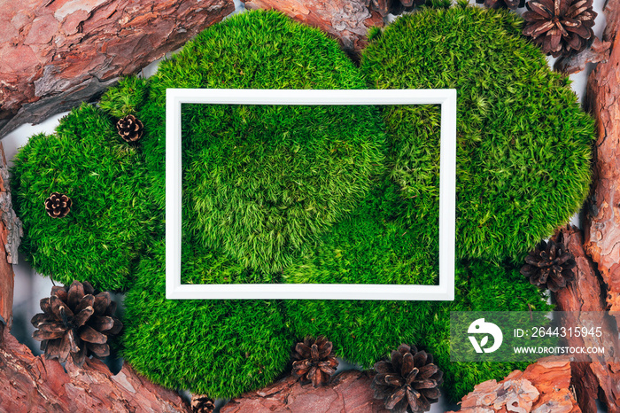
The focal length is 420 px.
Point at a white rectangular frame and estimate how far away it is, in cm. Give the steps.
Position in the image: (309, 288)
Edge pixels: (166, 195), (455, 198)
Apparent span = √((455 − 166)² + (198 − 195)²) = 289 px
Physical span ≈ 22.9 cm
Distance = focal length × physical span ÷ apparent span = 420 × 22.9 ÷ 289 = 33.3 cm
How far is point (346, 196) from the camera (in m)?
0.346
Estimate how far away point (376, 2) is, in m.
0.342
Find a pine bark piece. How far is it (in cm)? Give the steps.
Position in the image: (584, 58)
Edge pixels: (555, 69), (610, 46)
Apparent span = √((610 − 555)² + (69 − 46)²) = 60 px
Physical span ≈ 5.0 cm
Distance = focal length × physical span ÷ apparent span = 420 × 5.0 ÷ 60 = 35.0 cm
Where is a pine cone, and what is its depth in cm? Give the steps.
Position in the image: (76, 323)
Edge pixels: (33, 337), (115, 310)
Apparent span = √((115 − 33)² + (337 − 310)²) = 86 px
Physical span ≈ 7.1 cm
Distance = focal length × physical span ÷ apparent span = 420 × 7.1 ÷ 86 = 34.7 cm
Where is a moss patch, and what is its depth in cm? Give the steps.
Position in the image: (265, 145)
Edge pixels: (245, 14), (284, 266)
Apparent span = √((284 − 245)² + (266 − 14)²) = 255 px
Physical span ≈ 21.0 cm
Distance = focal length × physical span ÷ apparent span = 420 × 21.0 ÷ 255 = 34.6 cm
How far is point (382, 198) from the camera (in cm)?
35.2
